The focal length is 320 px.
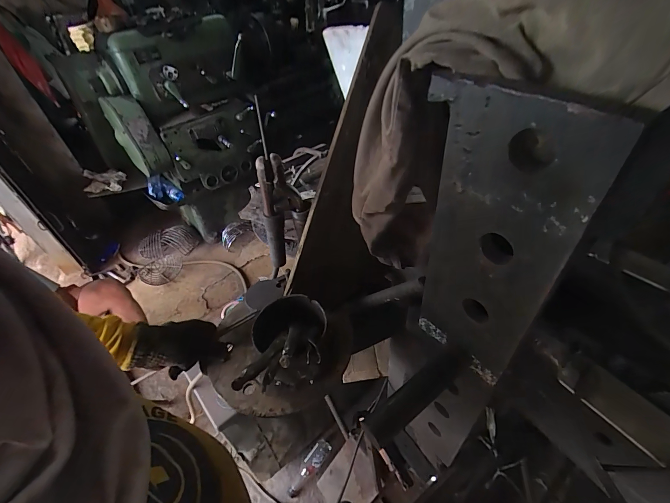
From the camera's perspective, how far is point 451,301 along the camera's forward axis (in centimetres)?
37.9

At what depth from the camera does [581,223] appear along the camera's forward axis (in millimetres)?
220

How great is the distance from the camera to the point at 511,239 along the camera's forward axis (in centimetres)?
27.0

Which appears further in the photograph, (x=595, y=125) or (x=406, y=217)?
(x=406, y=217)

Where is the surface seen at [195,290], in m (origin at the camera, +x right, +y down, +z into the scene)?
(-0.808, 0.228, 1.832)

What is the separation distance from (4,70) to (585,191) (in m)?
2.537

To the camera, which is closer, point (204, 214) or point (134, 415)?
point (134, 415)

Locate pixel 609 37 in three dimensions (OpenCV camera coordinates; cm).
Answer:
(16.6, -13.0, 19.3)

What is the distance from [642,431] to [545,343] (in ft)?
0.386

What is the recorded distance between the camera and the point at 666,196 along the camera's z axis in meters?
0.405

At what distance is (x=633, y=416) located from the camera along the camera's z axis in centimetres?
30.5

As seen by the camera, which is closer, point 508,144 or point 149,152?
point 508,144

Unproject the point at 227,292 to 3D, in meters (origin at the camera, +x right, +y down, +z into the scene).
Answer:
(-0.620, 0.236, 1.832)

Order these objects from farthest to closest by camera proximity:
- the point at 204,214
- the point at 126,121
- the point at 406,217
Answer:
the point at 204,214 > the point at 126,121 > the point at 406,217

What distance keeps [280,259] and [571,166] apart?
519 millimetres

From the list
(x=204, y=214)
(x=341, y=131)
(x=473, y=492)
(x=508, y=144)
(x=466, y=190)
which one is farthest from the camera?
(x=204, y=214)

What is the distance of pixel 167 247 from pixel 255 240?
56.4 centimetres

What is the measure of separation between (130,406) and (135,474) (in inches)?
1.42

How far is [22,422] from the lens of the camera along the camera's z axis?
0.531 feet

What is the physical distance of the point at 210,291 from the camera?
1835 millimetres

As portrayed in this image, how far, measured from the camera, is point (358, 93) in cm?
56.2

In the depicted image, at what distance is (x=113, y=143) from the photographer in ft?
5.771

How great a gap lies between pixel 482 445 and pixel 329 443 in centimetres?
59.4
